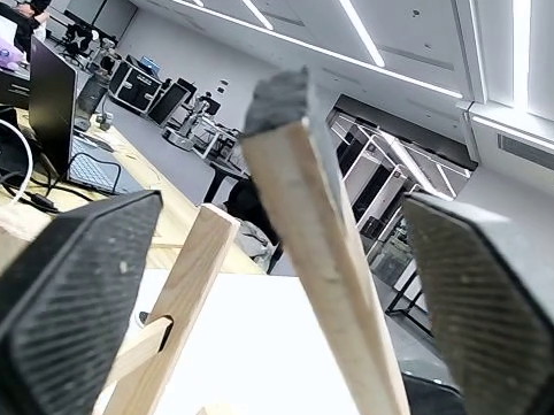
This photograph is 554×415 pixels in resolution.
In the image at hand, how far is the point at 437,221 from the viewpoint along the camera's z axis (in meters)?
0.077

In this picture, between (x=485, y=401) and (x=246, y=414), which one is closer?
(x=485, y=401)

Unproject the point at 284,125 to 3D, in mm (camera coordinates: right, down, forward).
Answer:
(1, -15, 61)

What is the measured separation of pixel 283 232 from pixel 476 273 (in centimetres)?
3.7

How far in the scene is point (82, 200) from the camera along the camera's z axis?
0.741 meters

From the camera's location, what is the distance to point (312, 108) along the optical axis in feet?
0.212

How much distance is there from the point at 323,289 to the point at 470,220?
0.035 metres

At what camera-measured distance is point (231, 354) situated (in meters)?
0.564

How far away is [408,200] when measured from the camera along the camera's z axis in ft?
0.296

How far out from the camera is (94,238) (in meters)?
0.066

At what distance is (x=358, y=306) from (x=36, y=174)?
2.675 feet

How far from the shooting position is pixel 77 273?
6.1 centimetres

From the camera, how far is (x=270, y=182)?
67mm

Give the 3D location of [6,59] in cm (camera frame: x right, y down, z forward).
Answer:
(-76.0, -41.6, 97.0)

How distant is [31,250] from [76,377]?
24mm

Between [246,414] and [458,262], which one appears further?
[246,414]

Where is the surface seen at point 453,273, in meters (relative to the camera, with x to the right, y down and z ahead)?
(0.036, 0.013, 0.070)

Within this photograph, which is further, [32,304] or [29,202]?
[29,202]

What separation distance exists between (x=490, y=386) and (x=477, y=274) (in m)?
0.019

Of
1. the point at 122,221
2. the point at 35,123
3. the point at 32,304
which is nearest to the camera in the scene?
the point at 32,304

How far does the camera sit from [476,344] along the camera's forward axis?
64 mm

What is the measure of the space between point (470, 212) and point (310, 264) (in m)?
0.036

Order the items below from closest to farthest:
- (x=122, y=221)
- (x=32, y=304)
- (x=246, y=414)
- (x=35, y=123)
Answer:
(x=32, y=304), (x=122, y=221), (x=246, y=414), (x=35, y=123)
